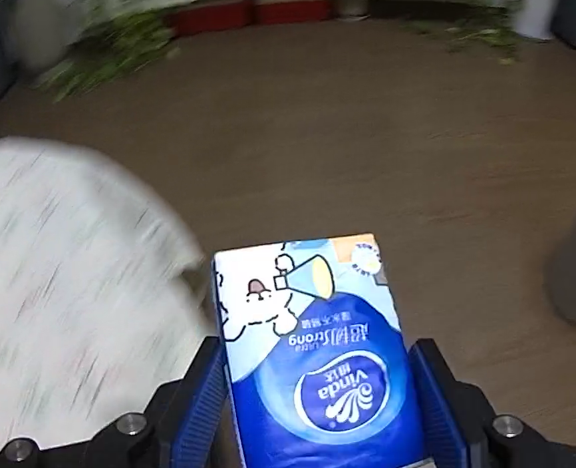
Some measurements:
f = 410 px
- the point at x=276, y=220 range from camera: 95.3 cm
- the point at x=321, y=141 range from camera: 113.6 cm
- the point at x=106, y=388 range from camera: 23.7 cm
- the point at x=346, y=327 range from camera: 11.3 cm
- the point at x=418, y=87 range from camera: 132.6 cm
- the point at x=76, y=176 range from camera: 39.3 cm
